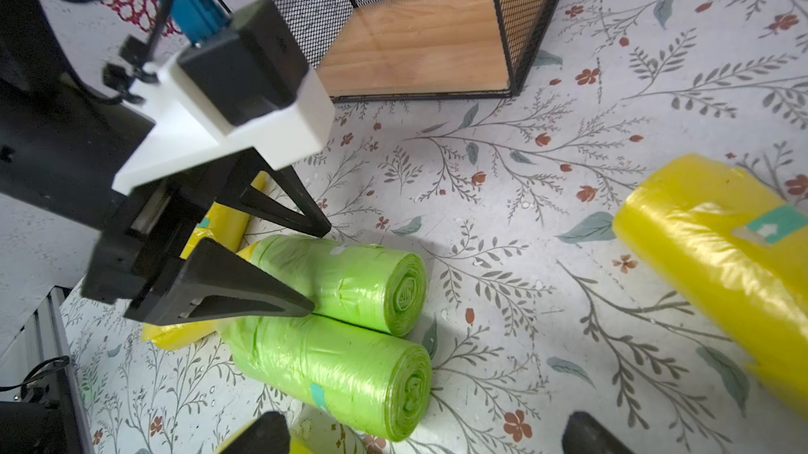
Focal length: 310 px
If a person has spotted the green roll seen at x=364, y=285, is looking leftward in the picture the right advice for finding the yellow trash-bag roll seen at x=769, y=271?
No
To carry the green roll seen at x=364, y=285 over to the yellow trash-bag roll seen at x=769, y=271, should the arm head toward the left side of the frame?
No
Would the green roll seen at x=364, y=285 need a longer hook than the yellow trash-bag roll seen at x=769, y=271 to pull it in to the camera?
Yes
Raising the minimum range of a depth filter until one of the green roll seen at x=364, y=285 or the yellow trash-bag roll seen at x=769, y=271 is dropped, which goes first?
The yellow trash-bag roll
